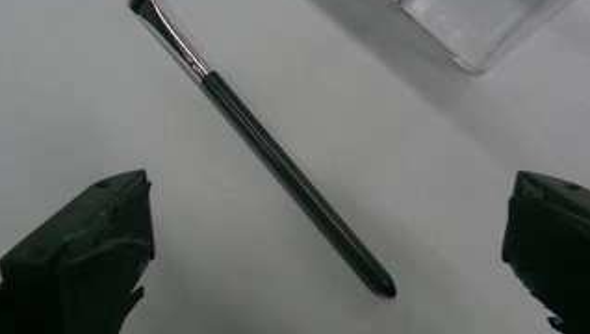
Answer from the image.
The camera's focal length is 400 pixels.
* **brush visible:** True
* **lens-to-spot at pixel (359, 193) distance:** 14.9 centimeters
